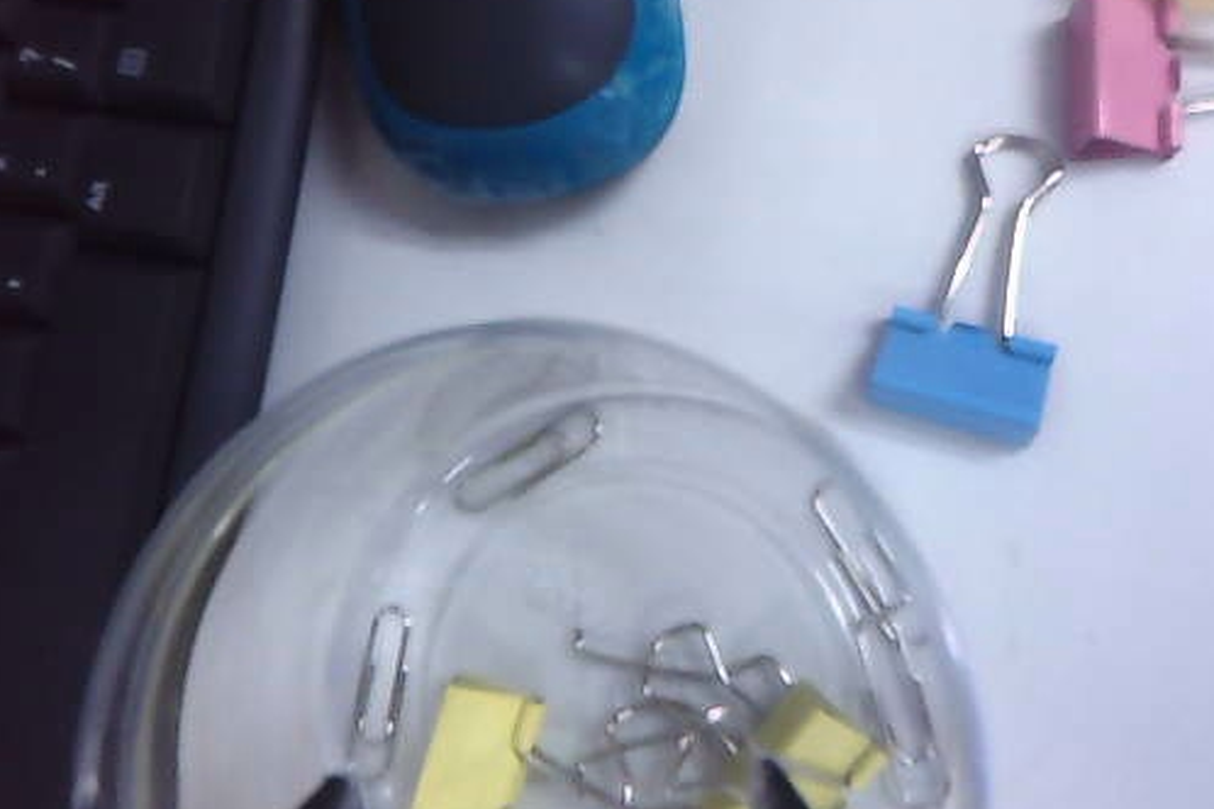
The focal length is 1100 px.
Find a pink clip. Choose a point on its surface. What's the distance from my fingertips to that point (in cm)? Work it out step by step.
Where the fingertips would meet: pixel (556, 799), depth: about 9.5 cm
Pink clip: pixel (1122, 67), depth: about 17.1 cm
Forward = object depth - fingertip depth = 17.1 - 9.5 = 7.6 cm
Right of the fingertips: about 8.0 cm
Down from the fingertips: about -8.2 cm
Total distance = sqrt(forward^2 + right^2 + down^2) = sqrt(7.6^2 + 8.0^2 + (-8.2)^2) = 13.7 cm
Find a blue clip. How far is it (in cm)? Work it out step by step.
Location: (961, 376)
Edges: (947, 425), (1031, 140)
Apparent size = sqrt((1031 - 947)^2 + (425 - 140)^2) = 297 px
Real size: about 4.9 cm
Distance = focal length * real size / apparent size = 1100 * 4.9 / 297 = 18.1 cm
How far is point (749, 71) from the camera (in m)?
0.191
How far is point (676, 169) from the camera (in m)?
0.191
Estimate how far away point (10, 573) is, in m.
0.176
